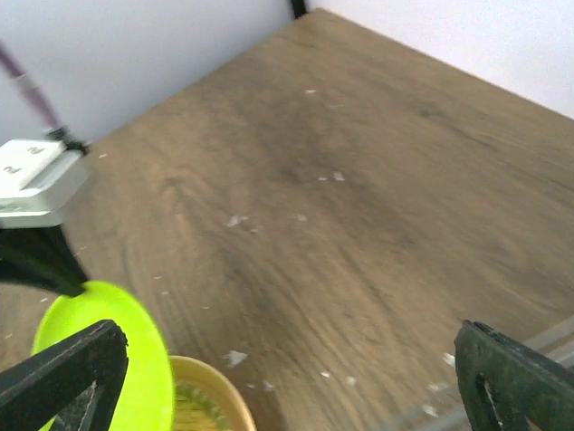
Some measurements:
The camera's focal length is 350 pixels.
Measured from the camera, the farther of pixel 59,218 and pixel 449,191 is pixel 449,191.
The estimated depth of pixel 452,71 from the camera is 48.7cm.
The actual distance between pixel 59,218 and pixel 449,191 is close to 35.7cm.
